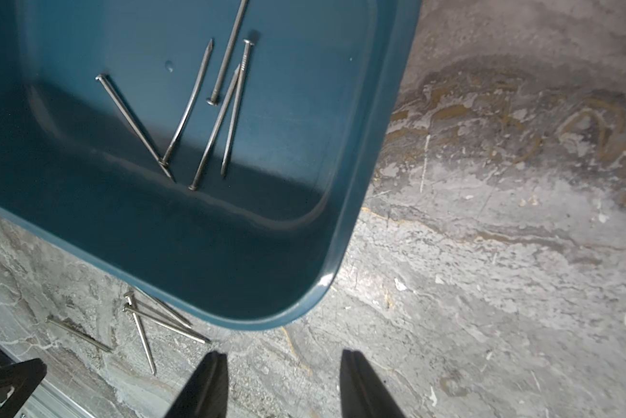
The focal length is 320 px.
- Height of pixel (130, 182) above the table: 0.02 m
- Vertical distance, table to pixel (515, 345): 0.00 m
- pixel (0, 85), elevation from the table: 0.03 m
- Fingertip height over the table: 0.13 m
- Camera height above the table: 0.20 m
